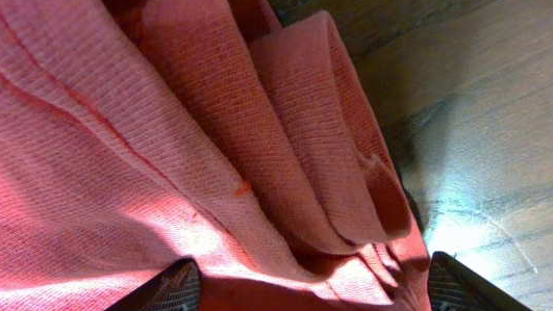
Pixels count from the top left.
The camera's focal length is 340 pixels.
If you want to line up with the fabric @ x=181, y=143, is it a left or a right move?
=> Easy: left.
